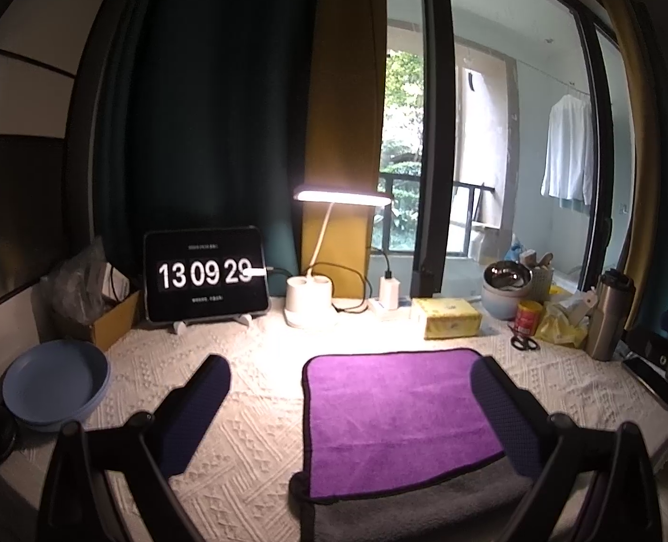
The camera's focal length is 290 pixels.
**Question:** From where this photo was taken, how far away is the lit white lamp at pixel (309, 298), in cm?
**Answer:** In this image, the depth of the lit white lamp at pixel (309, 298) is roughly 57.0 centimeters.

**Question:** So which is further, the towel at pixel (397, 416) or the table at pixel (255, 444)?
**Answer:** Comparing the towel at pixel (397, 416) with the table at pixel (255, 444), the object at greater depth is the towel.

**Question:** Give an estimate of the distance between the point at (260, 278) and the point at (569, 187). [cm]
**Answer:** The segment joining the point at (260, 278) and the point at (569, 187) has a length of 196.9 centimeters.

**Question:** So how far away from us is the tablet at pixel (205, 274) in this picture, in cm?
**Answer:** Along the camera's viewing axis, the tablet at pixel (205, 274) is 52.5 centimeters out.

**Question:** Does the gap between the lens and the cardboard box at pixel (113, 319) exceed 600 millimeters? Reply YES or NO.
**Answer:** NO.

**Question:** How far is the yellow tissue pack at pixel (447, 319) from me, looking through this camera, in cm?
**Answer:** From where the picture was taken, the yellow tissue pack at pixel (447, 319) is about 49.9 centimeters away.

